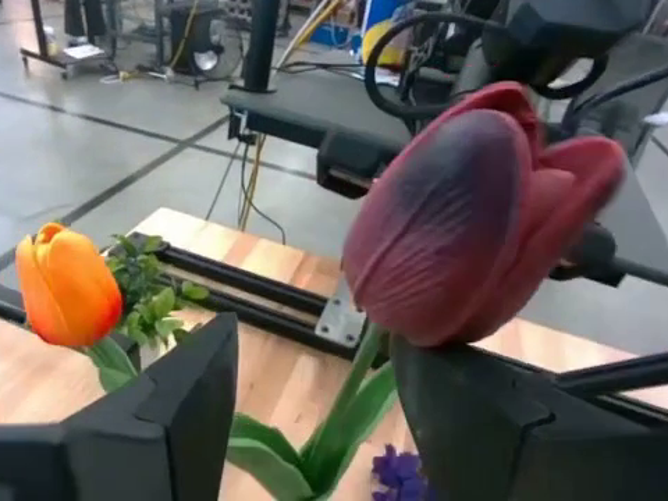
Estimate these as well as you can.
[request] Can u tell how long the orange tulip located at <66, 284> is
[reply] around 0.045 m
